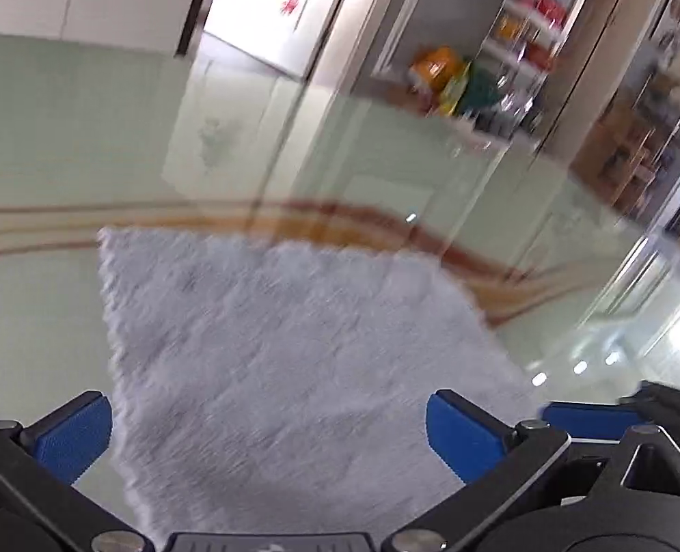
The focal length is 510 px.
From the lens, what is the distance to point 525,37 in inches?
94.75

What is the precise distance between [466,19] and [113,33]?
1.779 m

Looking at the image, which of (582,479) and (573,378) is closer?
(582,479)

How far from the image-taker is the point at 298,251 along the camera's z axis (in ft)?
0.967

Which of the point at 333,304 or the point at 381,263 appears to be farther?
the point at 381,263

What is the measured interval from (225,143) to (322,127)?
145mm

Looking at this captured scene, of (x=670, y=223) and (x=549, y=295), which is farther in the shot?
(x=670, y=223)

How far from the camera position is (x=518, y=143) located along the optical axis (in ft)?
9.068

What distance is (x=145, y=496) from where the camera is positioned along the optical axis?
14.7 centimetres

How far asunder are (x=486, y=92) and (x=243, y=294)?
2434mm

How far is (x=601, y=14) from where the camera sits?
9.876 feet

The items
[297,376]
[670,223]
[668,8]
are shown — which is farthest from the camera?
[670,223]

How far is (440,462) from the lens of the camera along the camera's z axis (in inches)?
8.32

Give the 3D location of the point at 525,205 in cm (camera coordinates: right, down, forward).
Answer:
(23.6, -8.8, 61.2)

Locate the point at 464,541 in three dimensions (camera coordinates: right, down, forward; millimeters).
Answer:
(19, 37, 65)

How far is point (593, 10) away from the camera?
3.027 meters

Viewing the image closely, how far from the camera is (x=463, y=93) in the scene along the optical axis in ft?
7.697

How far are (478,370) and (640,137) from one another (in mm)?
3783

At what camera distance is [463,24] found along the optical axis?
2354 mm

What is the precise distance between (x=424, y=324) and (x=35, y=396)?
20.9 cm

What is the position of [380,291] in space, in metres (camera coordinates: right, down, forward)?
(0.024, 0.009, 0.300)

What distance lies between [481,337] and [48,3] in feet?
4.945

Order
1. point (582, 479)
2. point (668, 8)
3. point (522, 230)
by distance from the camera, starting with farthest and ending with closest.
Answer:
point (668, 8) → point (522, 230) → point (582, 479)
